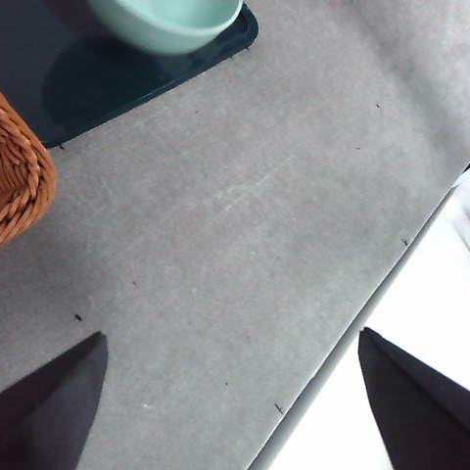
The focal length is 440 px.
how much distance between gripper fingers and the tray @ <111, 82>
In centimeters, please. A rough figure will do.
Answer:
29 centimetres, roughly.
